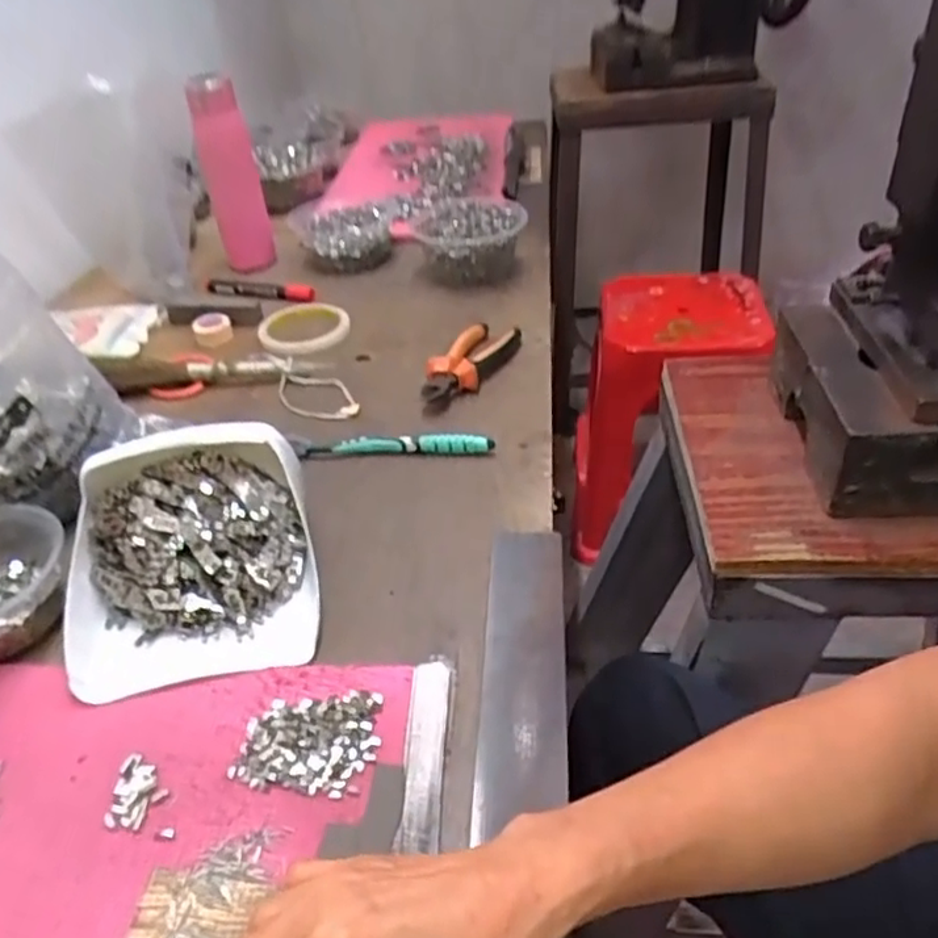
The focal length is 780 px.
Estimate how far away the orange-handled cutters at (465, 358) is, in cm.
75.0
